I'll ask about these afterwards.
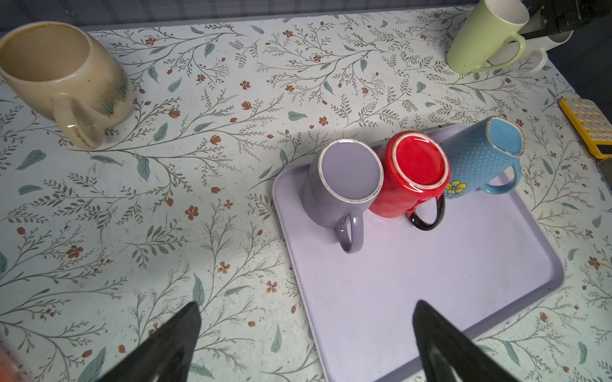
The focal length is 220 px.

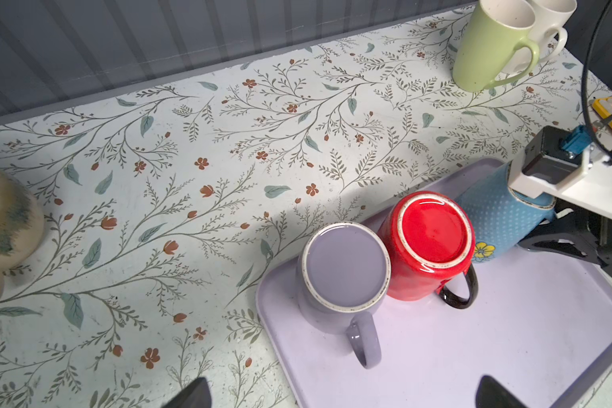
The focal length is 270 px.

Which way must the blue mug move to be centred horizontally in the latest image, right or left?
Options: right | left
left
